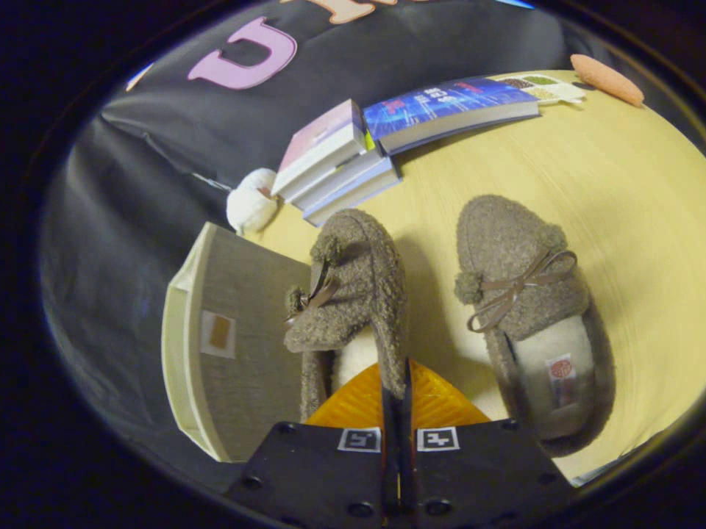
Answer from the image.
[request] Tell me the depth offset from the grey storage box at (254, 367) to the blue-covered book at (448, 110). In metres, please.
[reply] Roughly 0.073m.
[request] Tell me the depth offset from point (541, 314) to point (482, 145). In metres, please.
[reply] Roughly 0.162m.
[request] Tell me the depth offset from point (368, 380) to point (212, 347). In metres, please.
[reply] Roughly 0.048m.
